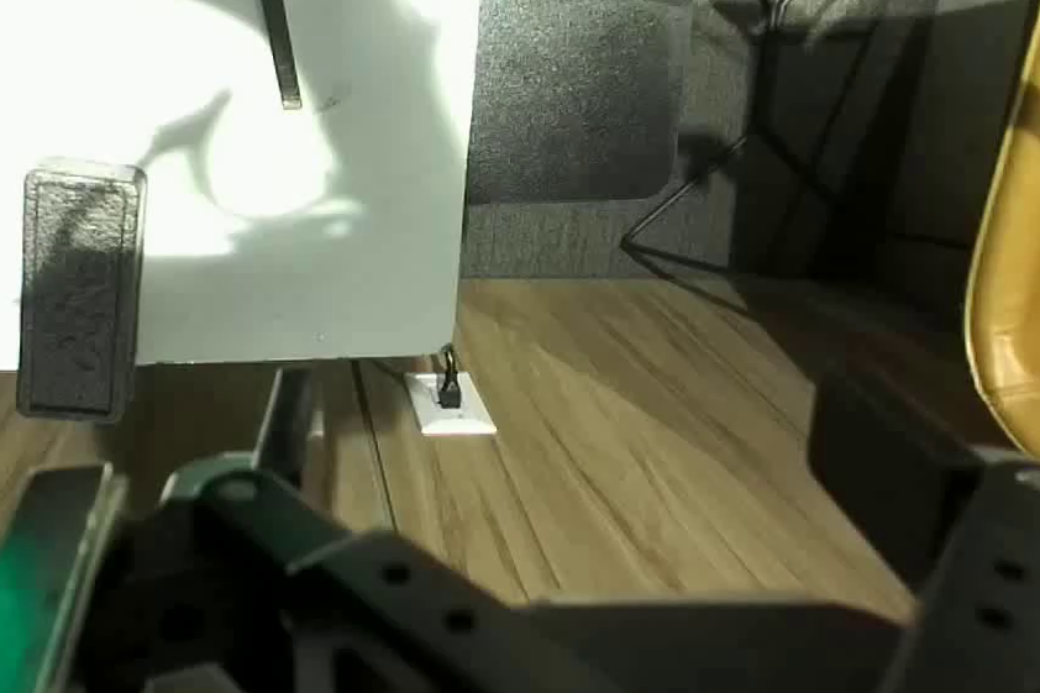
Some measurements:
Tip to tip, the dark rectangular block measures about 122 millimetres.
The estimated width of the dark rectangular block is 56 millimetres.
Seen from the camera, the dark rectangular block lies at a depth of 426 millimetres.
Of the yellow chair and the white board, the one with the larger depth is the yellow chair.
The small white socket plate lies at roughly 975 millimetres from the camera.
